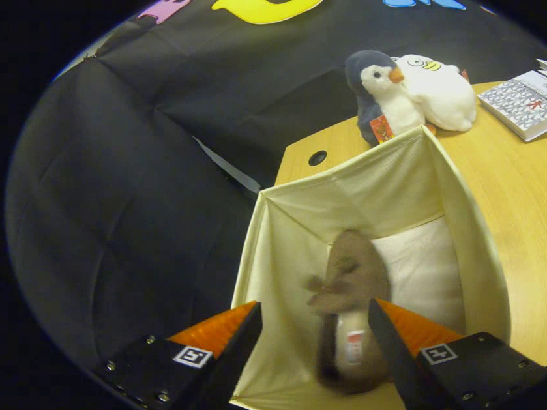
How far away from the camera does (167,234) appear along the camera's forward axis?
665mm

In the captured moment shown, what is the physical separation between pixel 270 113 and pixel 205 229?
0.523 meters

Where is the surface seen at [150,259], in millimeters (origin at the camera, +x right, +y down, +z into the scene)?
(-412, 186, 600)

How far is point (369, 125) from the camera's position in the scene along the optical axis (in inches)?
11.23

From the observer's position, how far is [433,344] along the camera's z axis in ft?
0.186

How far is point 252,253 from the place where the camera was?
205 mm

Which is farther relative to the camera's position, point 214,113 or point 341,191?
point 214,113

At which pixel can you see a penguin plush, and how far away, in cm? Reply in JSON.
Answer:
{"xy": [379, 90], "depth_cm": 25.5}

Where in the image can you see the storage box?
(467, 240)

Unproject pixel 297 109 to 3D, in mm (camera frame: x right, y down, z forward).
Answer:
(65, -373, 656)

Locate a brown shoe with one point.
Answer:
(349,305)

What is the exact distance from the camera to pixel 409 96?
0.825 ft

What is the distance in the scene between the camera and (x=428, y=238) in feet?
0.714

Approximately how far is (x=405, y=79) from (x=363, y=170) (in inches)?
9.54

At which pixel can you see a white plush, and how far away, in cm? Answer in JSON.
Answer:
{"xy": [444, 100], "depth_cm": 22.8}

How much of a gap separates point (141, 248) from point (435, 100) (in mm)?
850

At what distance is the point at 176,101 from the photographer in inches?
27.37

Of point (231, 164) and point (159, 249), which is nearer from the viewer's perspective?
point (159, 249)

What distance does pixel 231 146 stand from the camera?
0.846 m

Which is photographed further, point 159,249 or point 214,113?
point 214,113

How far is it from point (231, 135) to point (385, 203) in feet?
2.375

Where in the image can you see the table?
(546, 194)
